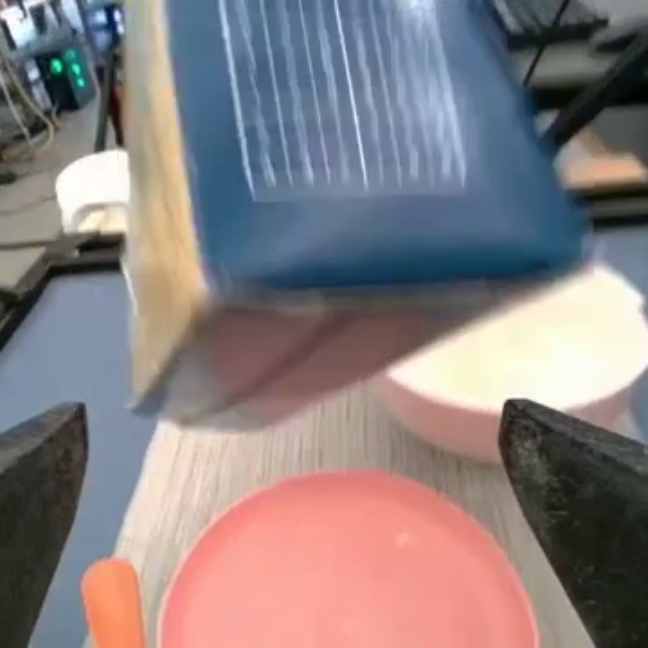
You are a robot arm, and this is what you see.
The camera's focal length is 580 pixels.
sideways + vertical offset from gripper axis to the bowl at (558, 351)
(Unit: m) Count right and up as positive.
(+0.210, -0.103)
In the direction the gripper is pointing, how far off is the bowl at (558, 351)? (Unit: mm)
293
